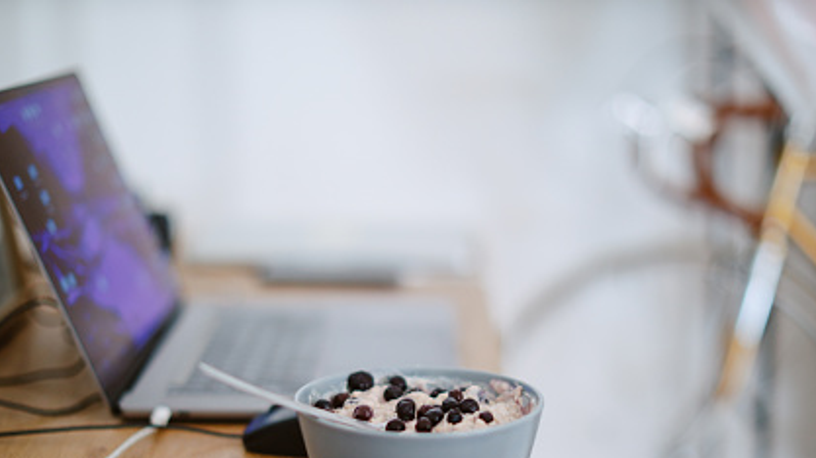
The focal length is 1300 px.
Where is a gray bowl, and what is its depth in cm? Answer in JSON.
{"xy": [419, 457], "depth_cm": 80.1}
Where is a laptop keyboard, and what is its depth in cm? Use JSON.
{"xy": [261, 351], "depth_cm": 110.7}
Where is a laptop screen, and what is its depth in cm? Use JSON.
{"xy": [81, 220], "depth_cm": 101.2}
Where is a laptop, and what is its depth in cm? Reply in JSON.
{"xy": [147, 288], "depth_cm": 112.7}
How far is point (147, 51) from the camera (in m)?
1.570
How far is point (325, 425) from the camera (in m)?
0.815
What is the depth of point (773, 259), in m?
1.555
